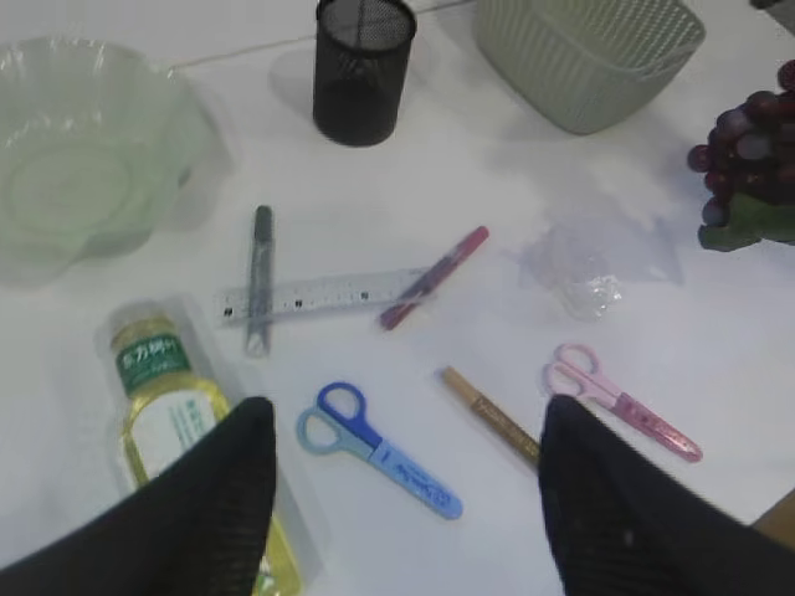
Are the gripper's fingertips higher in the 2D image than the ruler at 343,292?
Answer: nope
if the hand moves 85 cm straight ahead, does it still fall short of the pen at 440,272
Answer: nope
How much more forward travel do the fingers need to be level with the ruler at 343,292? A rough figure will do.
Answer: approximately 34 cm
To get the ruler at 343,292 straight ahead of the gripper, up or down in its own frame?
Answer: down
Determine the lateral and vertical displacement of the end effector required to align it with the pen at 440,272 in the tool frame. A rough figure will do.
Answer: right: 3 cm / down: 10 cm
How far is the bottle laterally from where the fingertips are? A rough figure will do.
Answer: left: 13 cm
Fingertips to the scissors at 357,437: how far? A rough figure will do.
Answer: approximately 30 cm
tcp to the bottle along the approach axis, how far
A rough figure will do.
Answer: approximately 20 cm
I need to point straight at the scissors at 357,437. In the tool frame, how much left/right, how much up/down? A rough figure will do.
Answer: left: 3 cm / down: 18 cm
